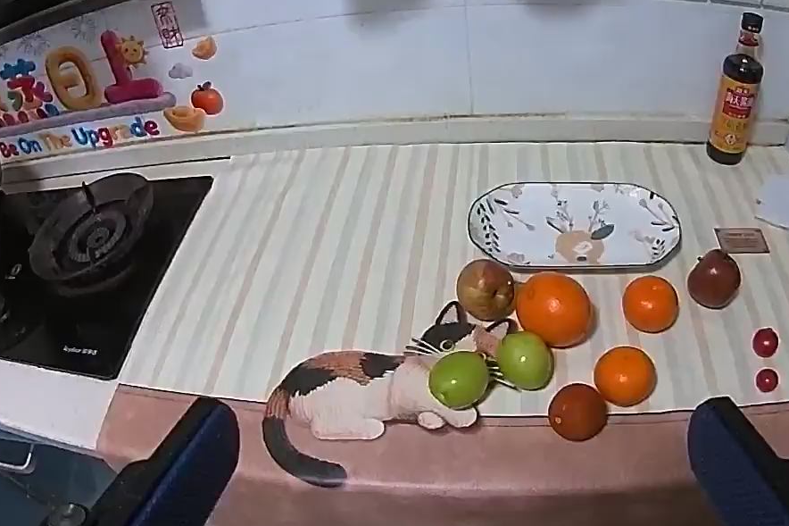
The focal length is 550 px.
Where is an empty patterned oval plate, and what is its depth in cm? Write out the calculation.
Location: (575, 226)
Edge pixels: (467, 227), (681, 225)
Size in pixels = √((681 − 467)² + (227 − 225)²) = 214 px
Physical size ≈ 28.4 cm
Depth = focal length × physical size ÷ size in pixels = 550 × 28.4 ÷ 214 = 73.0 cm
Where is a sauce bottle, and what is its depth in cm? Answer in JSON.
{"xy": [737, 95], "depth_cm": 72.1}
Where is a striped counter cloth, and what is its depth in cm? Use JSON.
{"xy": [325, 260], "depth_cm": 71.2}
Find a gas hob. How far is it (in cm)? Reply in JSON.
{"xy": [57, 260], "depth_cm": 70.4}
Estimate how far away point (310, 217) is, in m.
0.78
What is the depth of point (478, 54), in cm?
78.0
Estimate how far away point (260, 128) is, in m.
0.88
